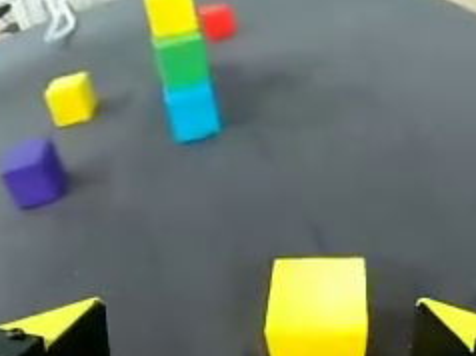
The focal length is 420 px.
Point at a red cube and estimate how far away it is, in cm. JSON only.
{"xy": [215, 17], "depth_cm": 41.7}
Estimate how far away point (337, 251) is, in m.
0.176
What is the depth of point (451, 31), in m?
0.376
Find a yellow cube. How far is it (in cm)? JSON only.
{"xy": [317, 303], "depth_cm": 12.0}
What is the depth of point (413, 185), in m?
0.205
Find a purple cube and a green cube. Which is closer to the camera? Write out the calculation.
Purple cube: at (33, 167), depth ≈ 21.5 cm
Green cube: at (179, 57), depth ≈ 25.4 cm
Depths: 21.5 < 25.4
Closer: purple cube
